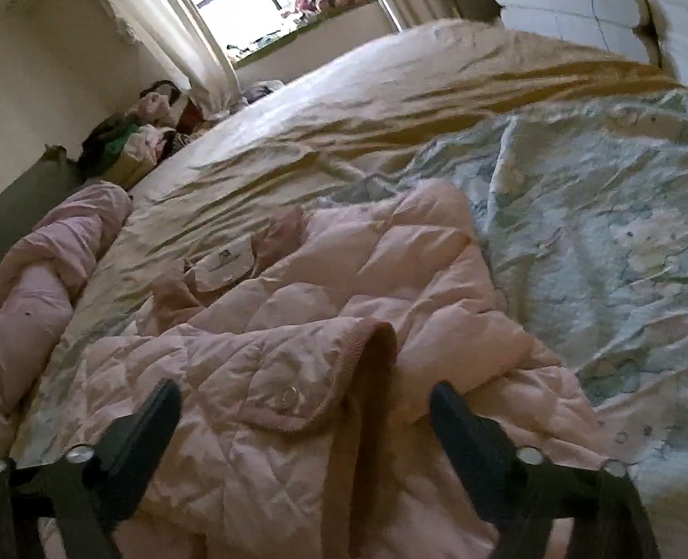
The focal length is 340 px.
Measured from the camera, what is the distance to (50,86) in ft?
5.138

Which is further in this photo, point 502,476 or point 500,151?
point 500,151

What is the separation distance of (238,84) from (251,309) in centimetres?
238.7

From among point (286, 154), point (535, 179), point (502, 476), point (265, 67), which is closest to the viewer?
point (502, 476)

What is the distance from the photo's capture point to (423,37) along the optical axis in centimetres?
94.1

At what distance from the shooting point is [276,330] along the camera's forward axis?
0.219m

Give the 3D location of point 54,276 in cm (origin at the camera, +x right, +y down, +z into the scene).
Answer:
(-83.9, -1.8, 73.3)

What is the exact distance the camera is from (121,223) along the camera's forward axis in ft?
3.467

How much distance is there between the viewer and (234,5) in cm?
221.8

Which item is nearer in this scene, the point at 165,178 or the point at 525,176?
the point at 525,176

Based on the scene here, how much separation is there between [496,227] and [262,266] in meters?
0.237

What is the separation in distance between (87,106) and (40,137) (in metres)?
0.641

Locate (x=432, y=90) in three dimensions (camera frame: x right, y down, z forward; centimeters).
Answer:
(17.2, -35.1, 55.5)

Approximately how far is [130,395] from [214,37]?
2.509 m

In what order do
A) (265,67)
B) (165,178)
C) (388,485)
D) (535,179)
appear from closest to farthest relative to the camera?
(388,485), (535,179), (165,178), (265,67)

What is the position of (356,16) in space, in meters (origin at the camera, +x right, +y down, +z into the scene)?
(0.152, -1.925, 1.967)

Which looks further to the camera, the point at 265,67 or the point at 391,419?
the point at 265,67

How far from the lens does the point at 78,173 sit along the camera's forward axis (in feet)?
5.043

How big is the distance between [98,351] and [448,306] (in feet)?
1.301

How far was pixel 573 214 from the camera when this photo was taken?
0.820 feet

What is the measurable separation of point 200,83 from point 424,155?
2282 millimetres

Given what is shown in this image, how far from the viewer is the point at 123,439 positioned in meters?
0.074

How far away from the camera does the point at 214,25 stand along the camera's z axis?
2.292 meters
